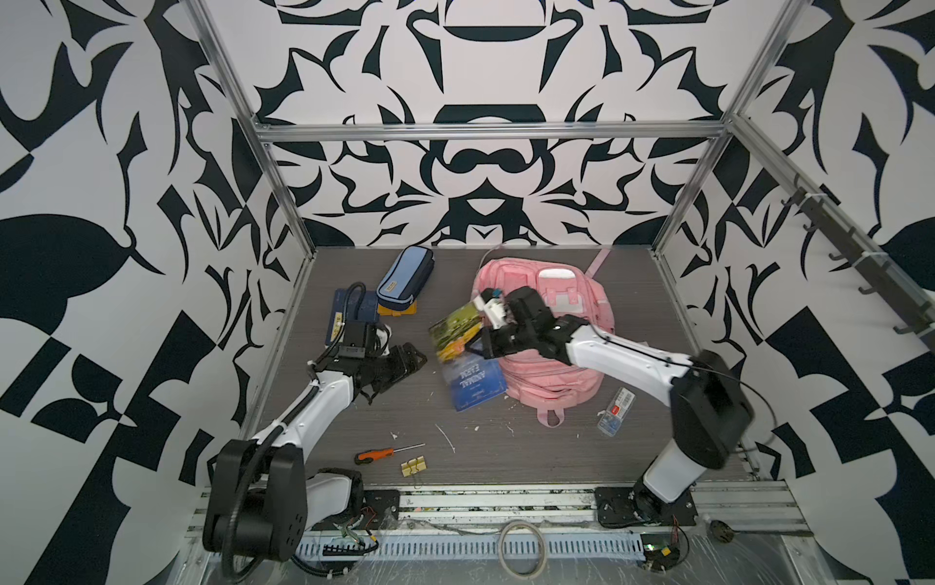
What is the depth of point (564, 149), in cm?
102.1
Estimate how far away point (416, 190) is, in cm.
112.3
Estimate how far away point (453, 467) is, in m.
0.815
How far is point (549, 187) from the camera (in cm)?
112.0
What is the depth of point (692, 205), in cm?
111.9
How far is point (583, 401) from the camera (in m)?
0.882
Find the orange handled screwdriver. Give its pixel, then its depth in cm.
(363, 458), 80.3 cm
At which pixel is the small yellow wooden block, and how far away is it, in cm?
(409, 467), 78.6 cm
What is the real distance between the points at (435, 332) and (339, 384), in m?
0.329
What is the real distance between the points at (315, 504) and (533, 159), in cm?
94.4
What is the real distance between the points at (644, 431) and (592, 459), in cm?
14.2
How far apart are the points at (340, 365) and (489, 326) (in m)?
0.292
